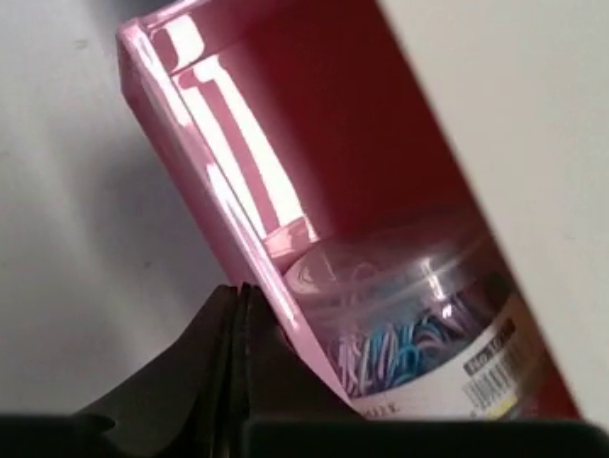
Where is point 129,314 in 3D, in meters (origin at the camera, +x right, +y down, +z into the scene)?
(-0.071, 0.035, 0.264)

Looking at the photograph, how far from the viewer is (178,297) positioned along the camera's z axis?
0.883 ft

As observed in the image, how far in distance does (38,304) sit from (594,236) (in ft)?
0.670

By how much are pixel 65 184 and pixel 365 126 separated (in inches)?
5.37

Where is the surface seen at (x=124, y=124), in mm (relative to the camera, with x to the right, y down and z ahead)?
(-71, -41, 259)

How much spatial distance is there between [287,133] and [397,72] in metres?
0.032

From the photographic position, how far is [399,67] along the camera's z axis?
17.1 centimetres

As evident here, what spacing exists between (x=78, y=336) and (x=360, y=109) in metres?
0.154

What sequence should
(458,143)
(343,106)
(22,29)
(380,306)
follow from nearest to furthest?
(458,143)
(380,306)
(343,106)
(22,29)

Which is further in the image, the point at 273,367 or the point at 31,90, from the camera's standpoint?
the point at 31,90

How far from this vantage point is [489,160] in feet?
0.408

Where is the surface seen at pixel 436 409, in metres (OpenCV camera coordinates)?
(0.027, 0.037, 0.138)

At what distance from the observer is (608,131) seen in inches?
5.16

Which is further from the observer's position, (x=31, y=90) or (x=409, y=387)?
(x=31, y=90)

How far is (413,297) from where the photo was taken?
0.466ft

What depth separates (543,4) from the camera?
0.126m

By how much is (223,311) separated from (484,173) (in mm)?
55

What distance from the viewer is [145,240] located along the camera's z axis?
10.40 inches

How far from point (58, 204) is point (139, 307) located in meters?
0.052

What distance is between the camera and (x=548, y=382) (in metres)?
0.144

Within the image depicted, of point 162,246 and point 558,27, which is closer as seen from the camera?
point 558,27

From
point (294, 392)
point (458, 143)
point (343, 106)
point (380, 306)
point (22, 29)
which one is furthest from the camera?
point (22, 29)

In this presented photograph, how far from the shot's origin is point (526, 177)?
0.416ft
